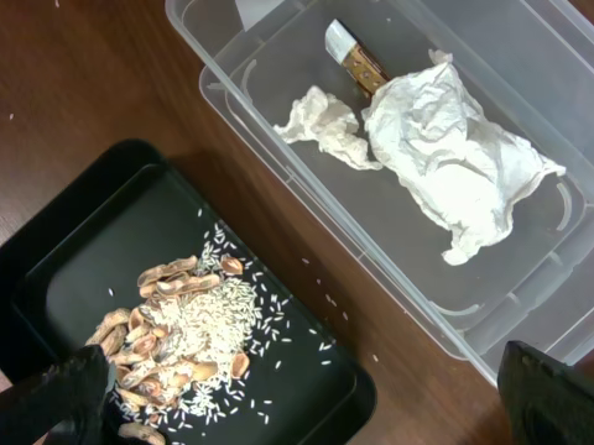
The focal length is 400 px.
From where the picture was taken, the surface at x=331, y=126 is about 0.31 meters away.
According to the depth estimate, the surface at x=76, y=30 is 0.36 meters from the camera.
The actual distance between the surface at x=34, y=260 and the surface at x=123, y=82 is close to 0.17 meters.
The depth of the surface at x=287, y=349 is 0.32 meters.
